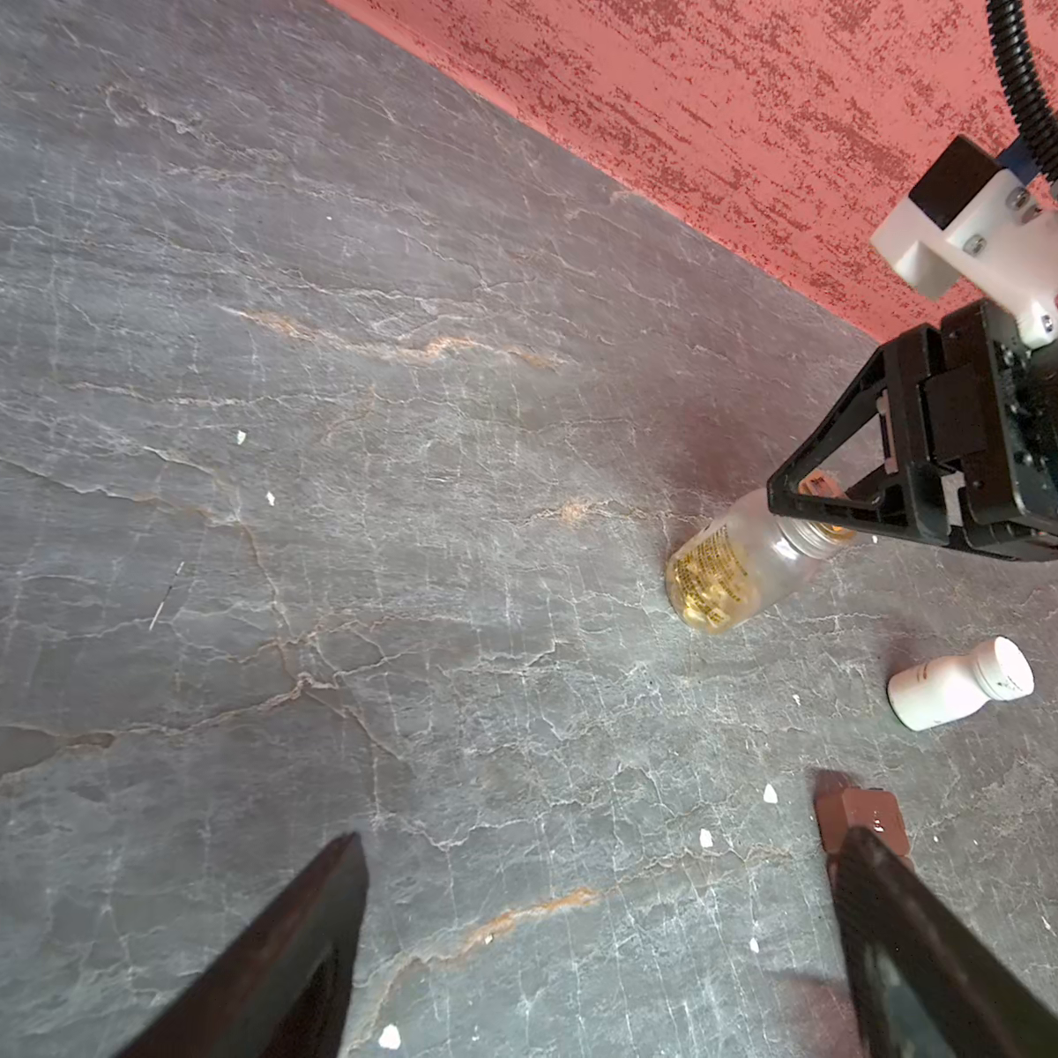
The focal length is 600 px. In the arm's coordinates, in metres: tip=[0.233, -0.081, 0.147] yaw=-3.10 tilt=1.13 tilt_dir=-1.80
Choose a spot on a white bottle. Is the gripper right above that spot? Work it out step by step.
White bottle: pixel (957, 684)
Spot straight below the gripper: (381, 918)
Error right in the picture: about 0.299 m
Error up in the picture: about 0.112 m
Picture right, in the arm's axes = (cos(yaw), sin(yaw)) = (cos(-3.10), sin(-3.10)) = (-0.999, -0.042)
Picture up, in the arm's axes = (-sin(yaw), cos(yaw)) = (0.042, -0.999)
Move = error right * picture right + error up * picture up = 0.299 * (-0.999, -0.042) + 0.112 * (0.042, -0.999) = (-0.294, -0.124) m
New position = tip + move = (0.233, -0.081) + (-0.294, -0.124) = (-0.061, -0.205) m
Length of the move = sqrt((-0.294)^2 + (-0.124)^2) = 0.319 m
Lined up (within 0.02 m)? 0.319 >= 0.02, so no
